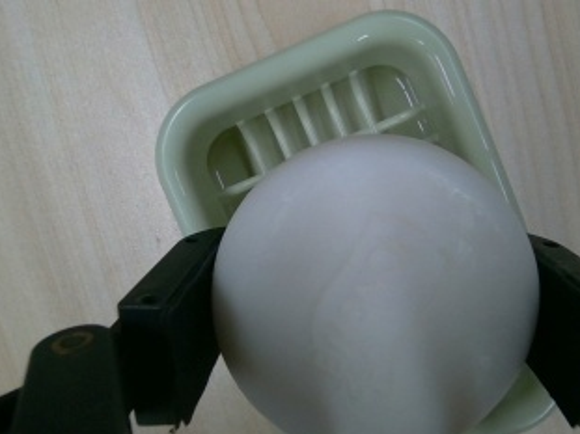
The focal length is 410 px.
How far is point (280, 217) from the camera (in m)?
0.068
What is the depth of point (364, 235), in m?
0.066
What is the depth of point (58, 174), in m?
0.140
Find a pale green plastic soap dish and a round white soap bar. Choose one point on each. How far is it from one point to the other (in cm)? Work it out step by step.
Pale green plastic soap dish: pixel (370, 79), depth ~ 11.7 cm
Round white soap bar: pixel (375, 293), depth ~ 6.6 cm
Difference across the image ~ 5.4 cm
Depth difference = 11.7 - 6.6 = 5.1 cm
Distance = sqrt(difference across the image**2 + depth difference**2) = sqrt(5.4**2 + 5.1**2) = 7.4 cm
